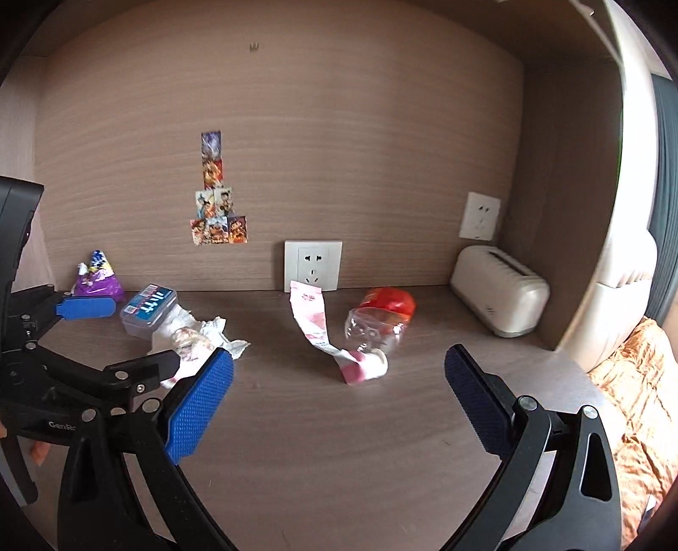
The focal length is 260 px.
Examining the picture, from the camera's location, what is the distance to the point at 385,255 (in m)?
0.421

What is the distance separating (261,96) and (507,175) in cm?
44.2

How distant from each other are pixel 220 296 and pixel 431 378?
1.058 feet

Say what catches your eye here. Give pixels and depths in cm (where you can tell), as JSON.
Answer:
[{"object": "wall socket", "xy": [312, 265], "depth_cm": 39.2}, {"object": "pink wrapper", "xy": [314, 322], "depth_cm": 30.9}, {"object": "paper wad", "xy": [199, 335], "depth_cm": 23.9}, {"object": "bottle", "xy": [377, 326], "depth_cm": 29.0}, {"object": "orange bed", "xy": [636, 382]}, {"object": "side panel", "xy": [564, 212]}]

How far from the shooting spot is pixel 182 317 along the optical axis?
30.2 centimetres

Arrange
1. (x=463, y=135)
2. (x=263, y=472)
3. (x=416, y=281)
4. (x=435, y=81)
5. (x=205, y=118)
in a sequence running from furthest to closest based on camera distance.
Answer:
(x=416, y=281) > (x=463, y=135) > (x=435, y=81) > (x=205, y=118) > (x=263, y=472)

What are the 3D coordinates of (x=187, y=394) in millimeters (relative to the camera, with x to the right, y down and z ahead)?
(-51, 39, 72)

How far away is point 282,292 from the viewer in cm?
40.7

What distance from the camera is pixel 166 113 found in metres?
0.241

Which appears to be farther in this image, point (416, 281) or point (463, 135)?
point (416, 281)

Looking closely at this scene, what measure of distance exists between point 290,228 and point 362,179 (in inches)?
4.95

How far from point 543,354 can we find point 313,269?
400 millimetres

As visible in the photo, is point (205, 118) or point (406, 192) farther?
point (406, 192)

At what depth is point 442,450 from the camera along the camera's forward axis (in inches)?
7.53

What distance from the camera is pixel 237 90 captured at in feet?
0.833

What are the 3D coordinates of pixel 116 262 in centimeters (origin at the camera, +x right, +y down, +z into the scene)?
(-37.2, -2.7, 31.8)

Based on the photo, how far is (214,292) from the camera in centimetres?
38.4

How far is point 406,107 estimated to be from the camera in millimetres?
308
